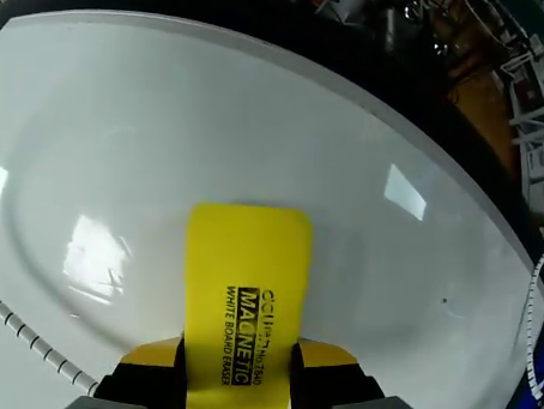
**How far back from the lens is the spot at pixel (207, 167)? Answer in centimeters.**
~12.4 cm

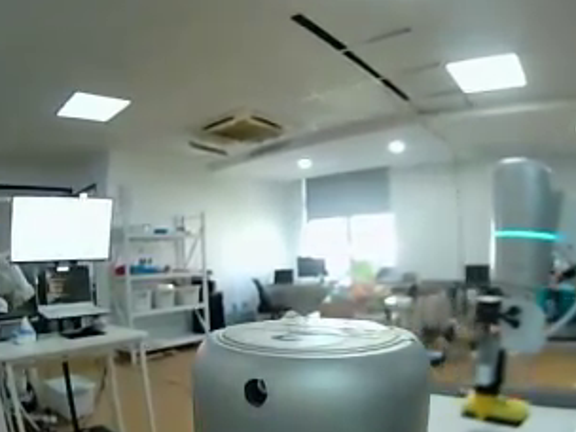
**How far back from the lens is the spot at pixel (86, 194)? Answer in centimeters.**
~507.0 cm

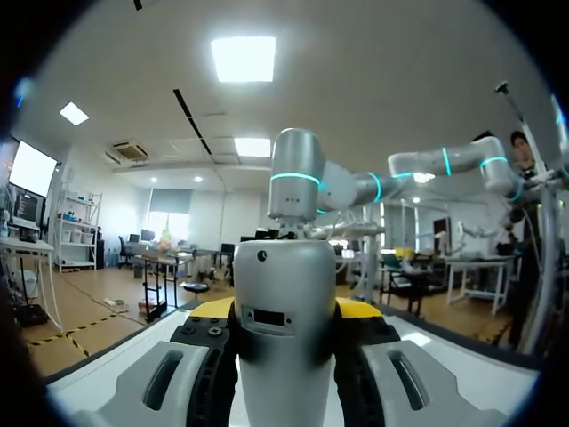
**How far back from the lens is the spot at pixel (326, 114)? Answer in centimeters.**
~217.2 cm

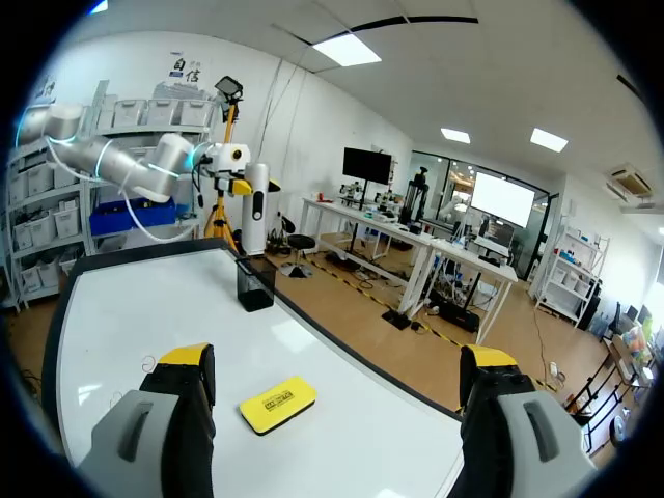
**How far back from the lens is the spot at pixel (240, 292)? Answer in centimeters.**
~46.0 cm

